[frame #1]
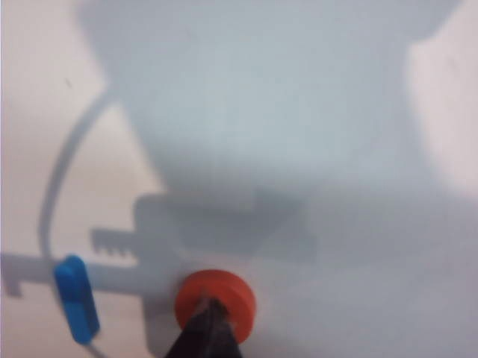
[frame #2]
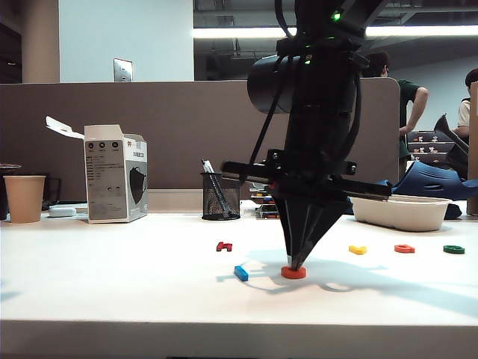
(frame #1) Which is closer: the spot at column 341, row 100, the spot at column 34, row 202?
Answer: the spot at column 341, row 100
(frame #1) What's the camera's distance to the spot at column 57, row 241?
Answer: approximately 0.102 metres
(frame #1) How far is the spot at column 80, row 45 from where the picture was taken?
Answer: approximately 0.080 metres
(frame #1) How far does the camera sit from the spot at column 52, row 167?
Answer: approximately 0.093 metres
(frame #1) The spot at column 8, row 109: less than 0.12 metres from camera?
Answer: yep
